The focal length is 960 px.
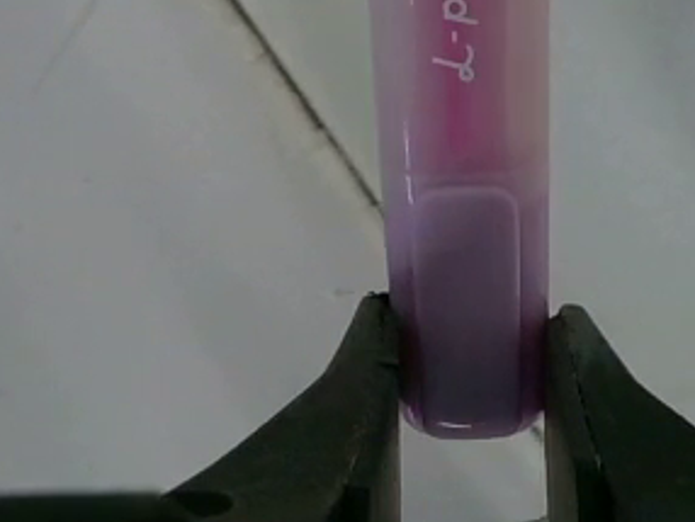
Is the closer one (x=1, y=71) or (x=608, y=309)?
(x=608, y=309)

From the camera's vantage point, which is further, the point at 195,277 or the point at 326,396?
the point at 195,277

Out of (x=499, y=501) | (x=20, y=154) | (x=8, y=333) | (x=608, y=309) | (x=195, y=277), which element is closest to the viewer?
(x=608, y=309)

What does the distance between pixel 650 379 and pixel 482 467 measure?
9.7 cm

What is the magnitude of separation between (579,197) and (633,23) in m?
0.066

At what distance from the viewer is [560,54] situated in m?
0.297

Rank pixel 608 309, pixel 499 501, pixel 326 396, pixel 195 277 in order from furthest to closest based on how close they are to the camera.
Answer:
pixel 195 277 → pixel 499 501 → pixel 608 309 → pixel 326 396

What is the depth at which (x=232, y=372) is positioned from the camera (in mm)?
488

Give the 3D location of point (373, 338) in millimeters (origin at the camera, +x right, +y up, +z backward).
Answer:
(4, -10, -125)

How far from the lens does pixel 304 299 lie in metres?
0.427

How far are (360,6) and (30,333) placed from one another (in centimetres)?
34.9

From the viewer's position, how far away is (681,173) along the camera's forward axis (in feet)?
0.950

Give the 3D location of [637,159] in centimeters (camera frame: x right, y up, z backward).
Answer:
(9.3, 3.2, -29.7)

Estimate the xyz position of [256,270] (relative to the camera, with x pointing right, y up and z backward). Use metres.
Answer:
(-0.039, -0.004, -0.439)

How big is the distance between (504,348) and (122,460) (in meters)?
0.505

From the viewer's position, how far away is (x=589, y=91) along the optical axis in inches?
11.68

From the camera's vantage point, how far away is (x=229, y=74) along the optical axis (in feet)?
1.285

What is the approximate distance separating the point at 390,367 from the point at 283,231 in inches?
11.91

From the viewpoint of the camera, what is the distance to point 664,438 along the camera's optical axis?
0.089 meters

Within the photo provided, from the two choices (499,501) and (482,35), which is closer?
(482,35)

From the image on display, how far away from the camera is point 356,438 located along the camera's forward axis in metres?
0.094

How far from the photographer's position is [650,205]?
0.991ft

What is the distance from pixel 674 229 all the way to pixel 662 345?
47mm
